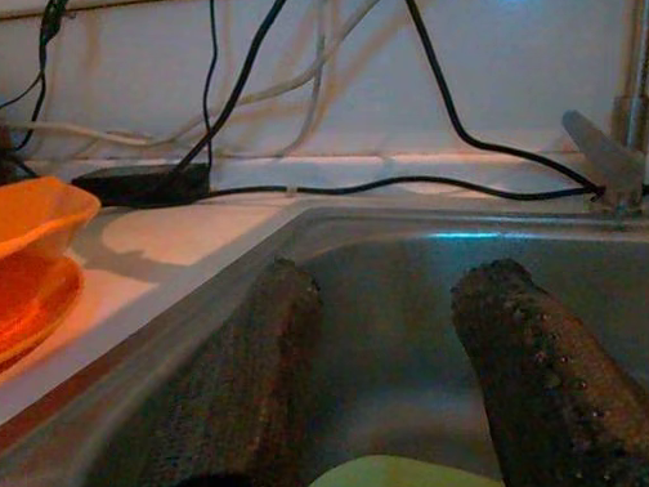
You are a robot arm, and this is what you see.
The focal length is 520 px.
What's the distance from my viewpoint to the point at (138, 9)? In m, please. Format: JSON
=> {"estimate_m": 0.529}
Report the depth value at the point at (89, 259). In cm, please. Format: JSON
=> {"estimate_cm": 41.0}
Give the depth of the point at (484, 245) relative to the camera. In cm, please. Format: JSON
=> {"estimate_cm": 39.6}
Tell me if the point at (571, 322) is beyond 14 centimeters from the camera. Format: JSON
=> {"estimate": false}
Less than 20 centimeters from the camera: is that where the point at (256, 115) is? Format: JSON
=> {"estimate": false}
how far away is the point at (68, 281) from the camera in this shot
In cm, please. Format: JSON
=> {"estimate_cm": 31.9}
